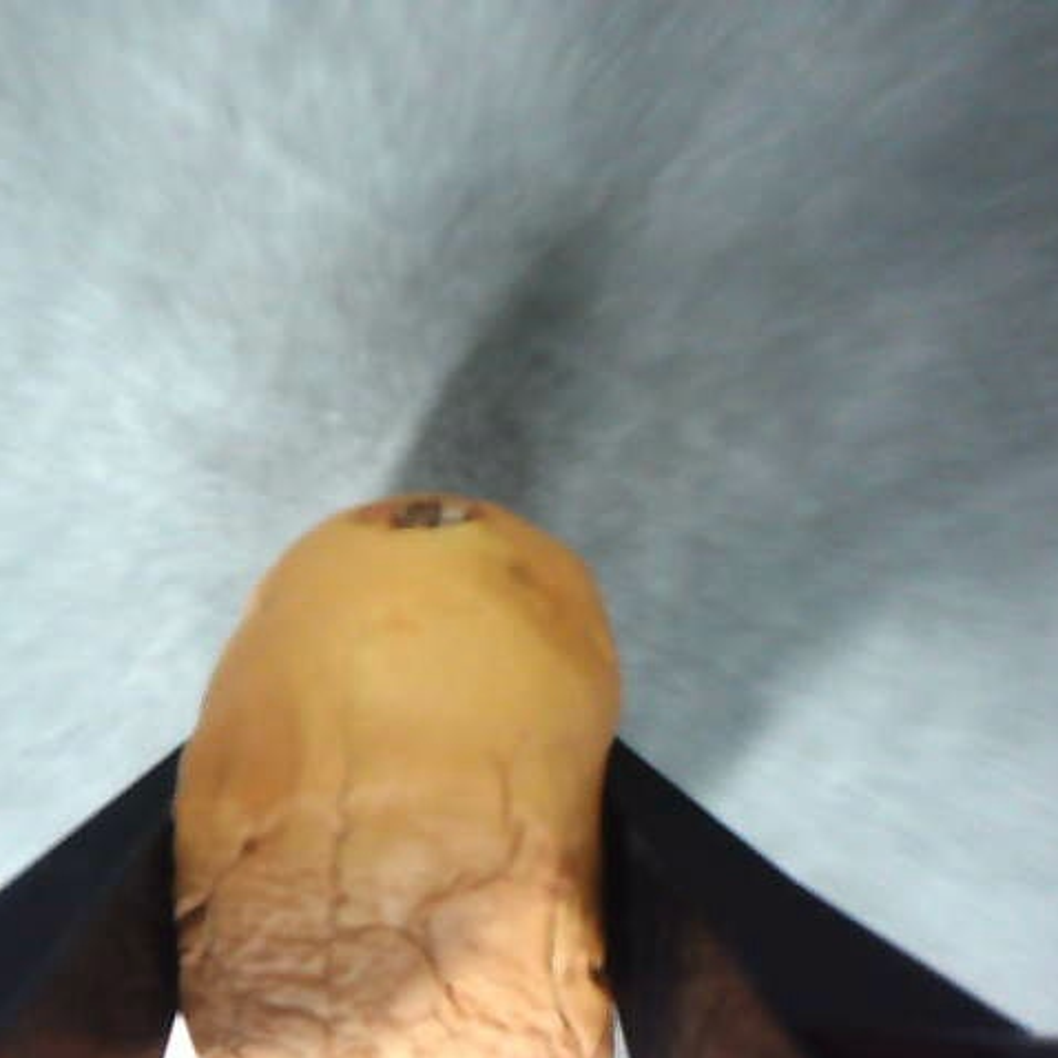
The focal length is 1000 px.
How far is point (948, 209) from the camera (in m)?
0.123
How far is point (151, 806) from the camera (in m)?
0.102
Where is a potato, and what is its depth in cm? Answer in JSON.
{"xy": [399, 775], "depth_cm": 8.7}
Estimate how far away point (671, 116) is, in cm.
12.3
